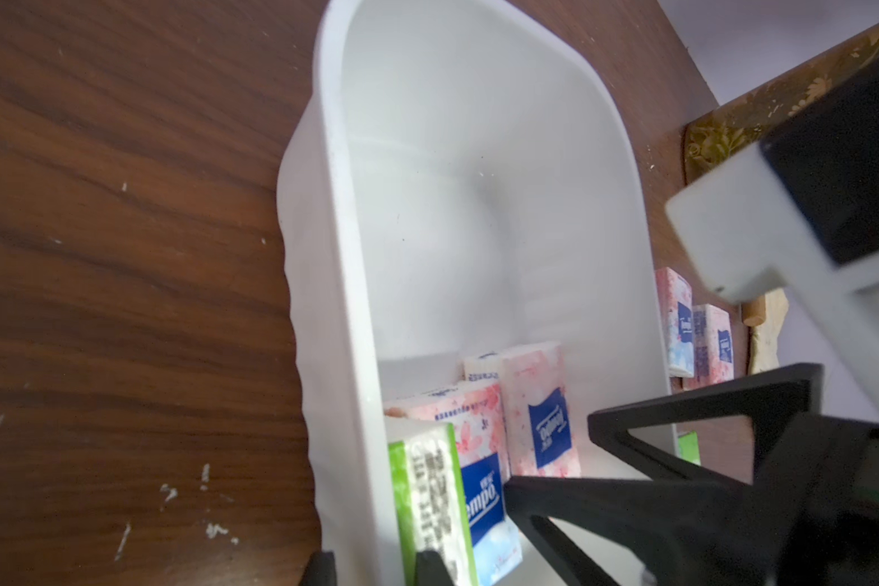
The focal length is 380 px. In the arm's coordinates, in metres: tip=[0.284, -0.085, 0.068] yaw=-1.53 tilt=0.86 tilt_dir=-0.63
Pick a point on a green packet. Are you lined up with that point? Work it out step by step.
Green packet: pixel (428, 503)
Where the gripper would land if lowered vertically: (384, 555)
Error right in the picture ≈ 0.012 m
Error up in the picture ≈ 0.011 m
Picture right, in the arm's axes = (cos(yaw), sin(yaw)) = (cos(-1.53), sin(-1.53)) = (0.041, -0.999)
Picture up, in the arm's axes = (-sin(yaw), cos(yaw)) = (0.999, 0.041)
Move = error right × picture right + error up × picture up = 0.012 × (0.041, -0.999) + 0.011 × (0.999, 0.041) = (0.011, -0.012) m
New position = tip + move = (0.284, -0.085) + (0.011, -0.012) = (0.295, -0.097) m
Length of the move = √(0.011² + (-0.012)²) = 0.016 m
Lined up (within 0.02 m)? 0.016 < 0.02, so yes
